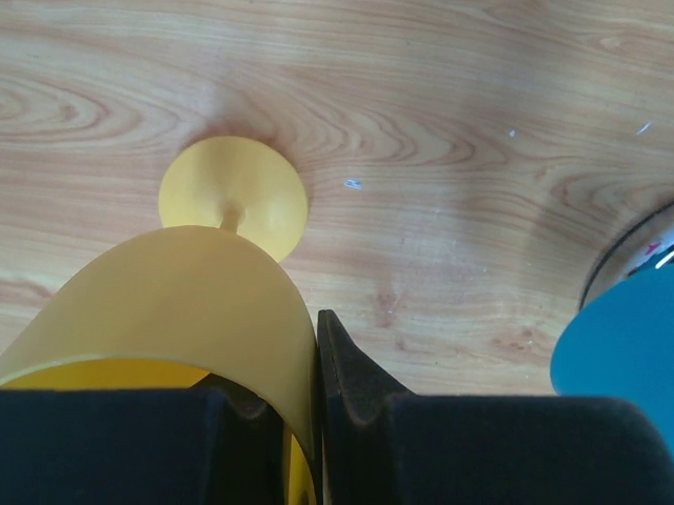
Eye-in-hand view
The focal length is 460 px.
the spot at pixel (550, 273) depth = 27 cm
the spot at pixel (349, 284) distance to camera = 27 cm
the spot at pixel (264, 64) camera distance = 21 cm
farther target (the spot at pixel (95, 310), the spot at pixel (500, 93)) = the spot at pixel (500, 93)
